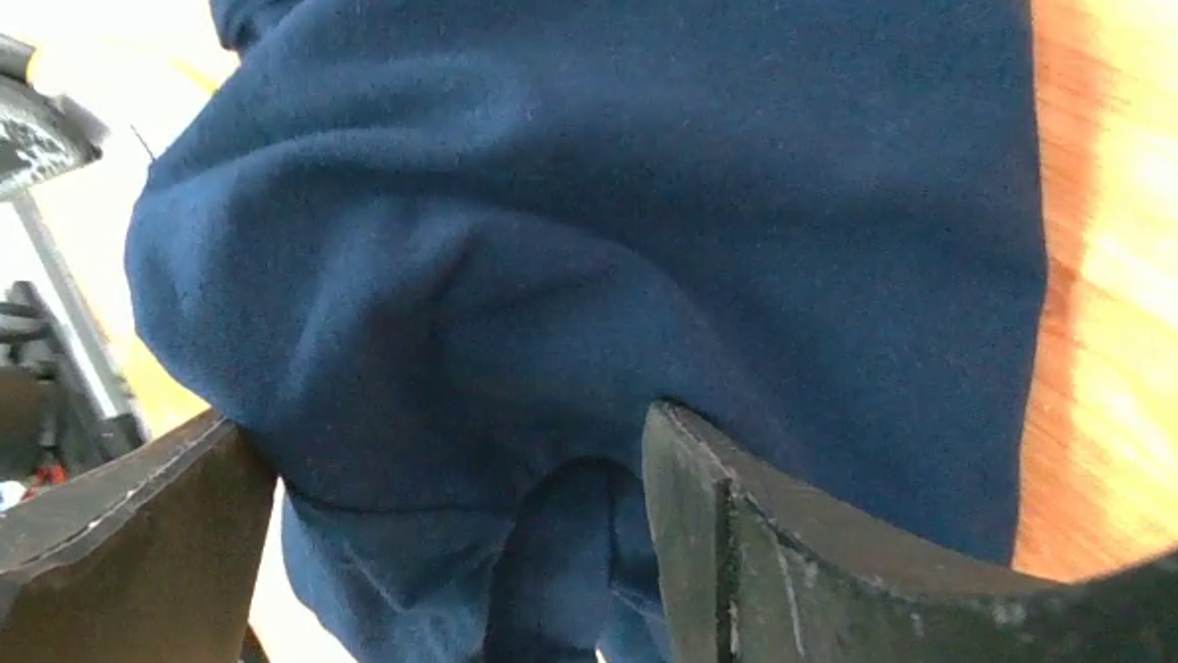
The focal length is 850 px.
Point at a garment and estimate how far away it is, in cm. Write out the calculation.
Location: (602, 167)
Edge pixels: (133, 291), (1044, 282)
Size in the image = √((1044 - 133)² + (291 - 282)²) = 911 px
Real size ≈ 16.1 cm
Depth = focal length × real size / size in the image = 850 × 16.1 / 911 = 15.0 cm
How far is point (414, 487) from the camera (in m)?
0.138
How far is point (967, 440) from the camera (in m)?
0.156
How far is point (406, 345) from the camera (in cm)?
13.2
